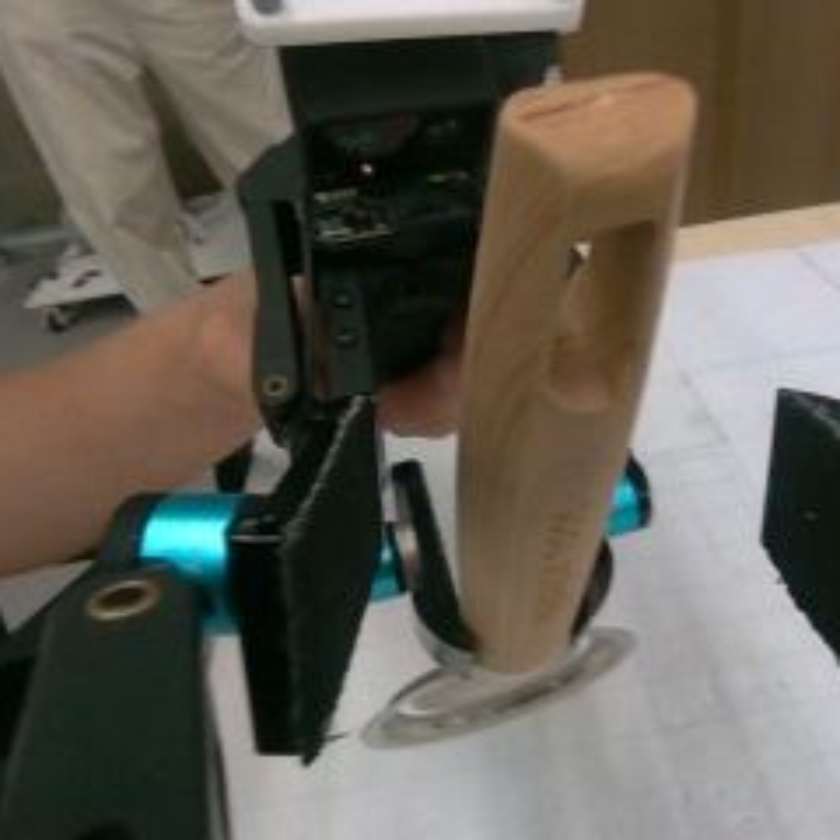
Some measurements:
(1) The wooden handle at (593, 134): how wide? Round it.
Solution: I'd put it at 2 cm.
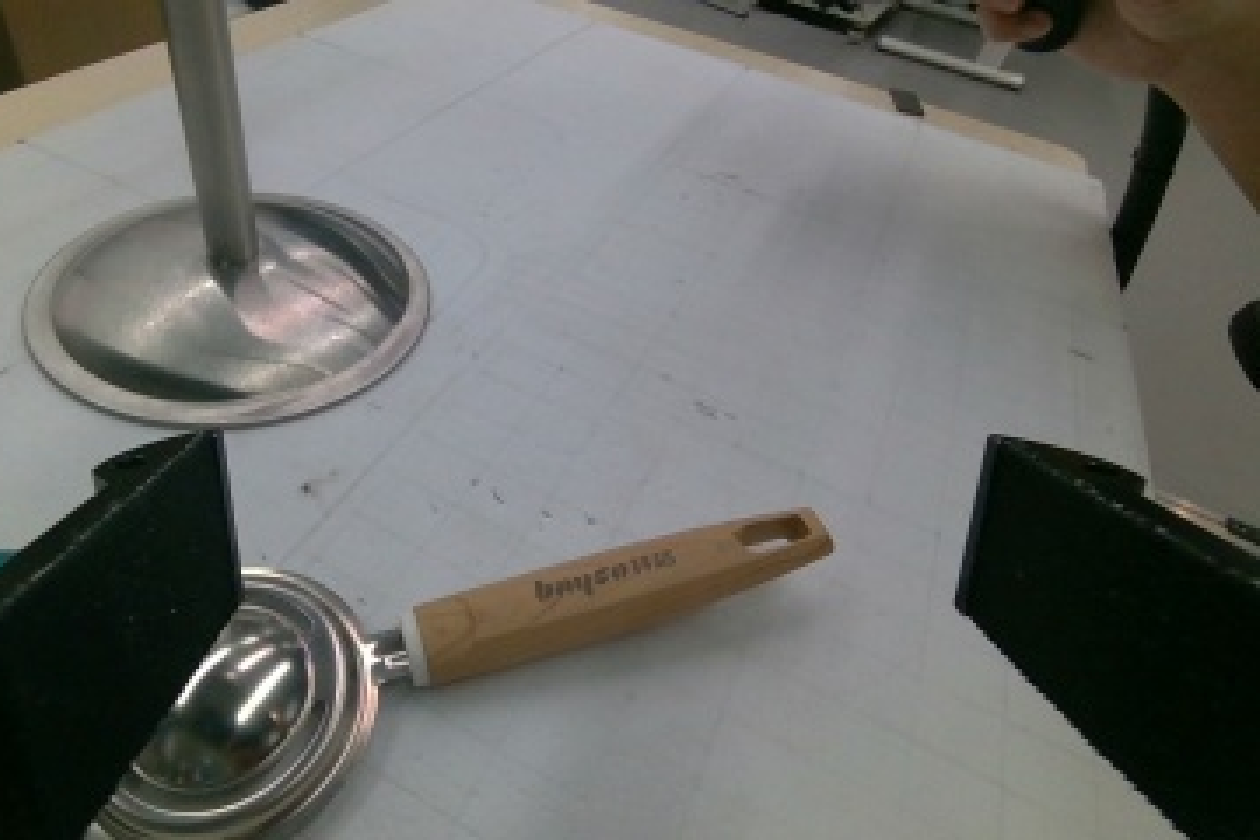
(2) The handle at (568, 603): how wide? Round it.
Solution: I'd put it at 2 cm.
